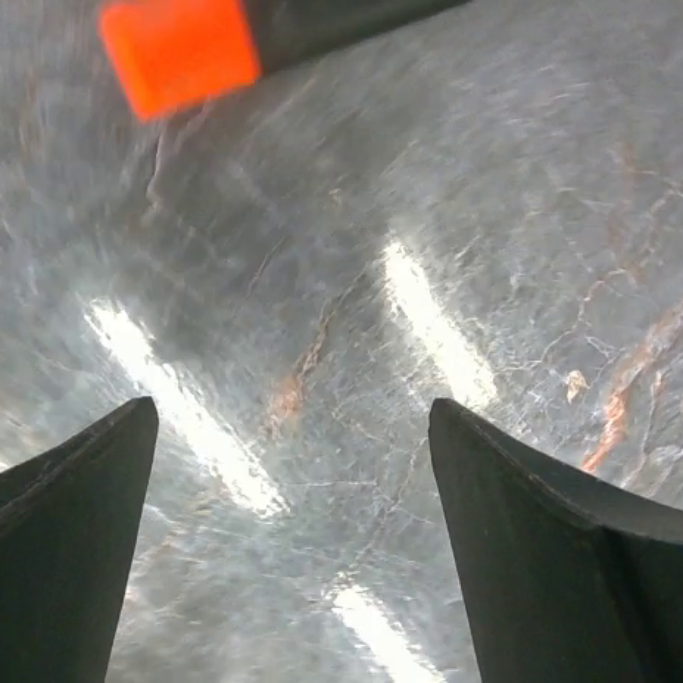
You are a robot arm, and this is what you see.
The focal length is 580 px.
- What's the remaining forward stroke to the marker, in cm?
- 5.9 cm
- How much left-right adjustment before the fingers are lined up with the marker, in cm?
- 2.4 cm to the left
